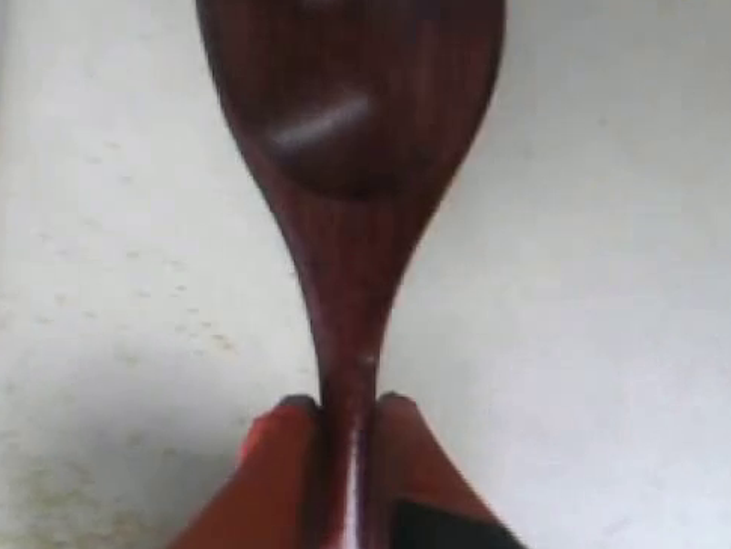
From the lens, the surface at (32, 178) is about 0.201 m away.
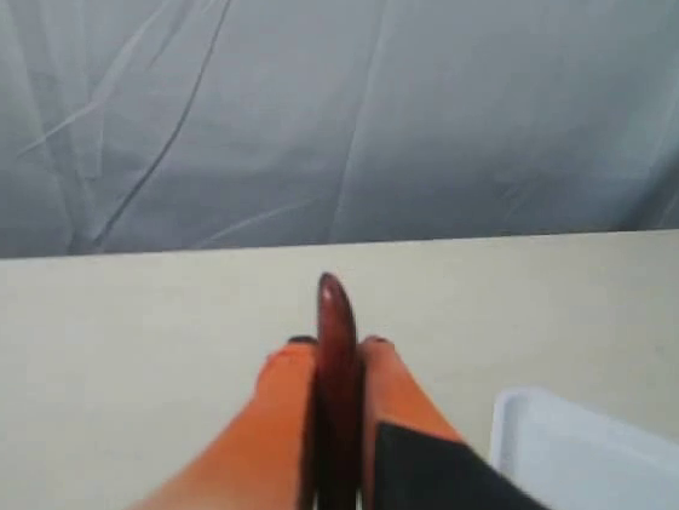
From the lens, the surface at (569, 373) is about 0.455 m away.
